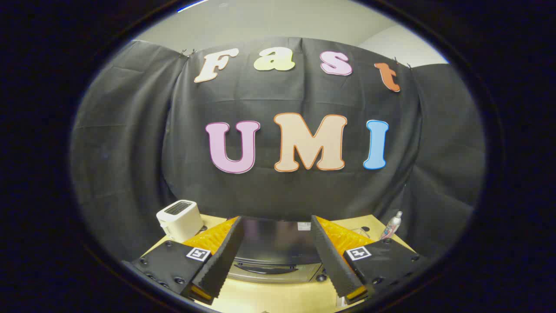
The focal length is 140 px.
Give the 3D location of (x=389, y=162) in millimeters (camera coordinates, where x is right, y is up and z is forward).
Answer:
(652, -2, 674)

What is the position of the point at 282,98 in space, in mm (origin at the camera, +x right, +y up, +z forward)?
(6, 352, 625)

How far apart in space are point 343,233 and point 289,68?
2.603ft

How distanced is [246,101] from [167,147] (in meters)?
0.598

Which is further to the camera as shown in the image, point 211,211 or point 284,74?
point 211,211

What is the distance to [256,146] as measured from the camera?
678 mm

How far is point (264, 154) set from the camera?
0.684 m

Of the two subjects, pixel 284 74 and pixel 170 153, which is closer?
pixel 284 74

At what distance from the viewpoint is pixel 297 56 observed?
563mm

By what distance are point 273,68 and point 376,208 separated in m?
1.142

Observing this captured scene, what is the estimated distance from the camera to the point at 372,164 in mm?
680

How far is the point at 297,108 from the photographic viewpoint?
0.633 m

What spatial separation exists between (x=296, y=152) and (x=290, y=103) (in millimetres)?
279

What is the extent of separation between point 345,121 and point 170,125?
3.301 ft

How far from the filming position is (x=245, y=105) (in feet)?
2.087

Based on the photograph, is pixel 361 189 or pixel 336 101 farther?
pixel 361 189

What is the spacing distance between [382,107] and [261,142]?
0.730 m

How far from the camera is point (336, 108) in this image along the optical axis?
2.052ft

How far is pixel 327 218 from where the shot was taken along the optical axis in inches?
29.58

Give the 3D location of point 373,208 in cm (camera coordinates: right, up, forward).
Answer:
(60.8, -34.8, 74.0)

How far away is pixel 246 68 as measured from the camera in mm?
590
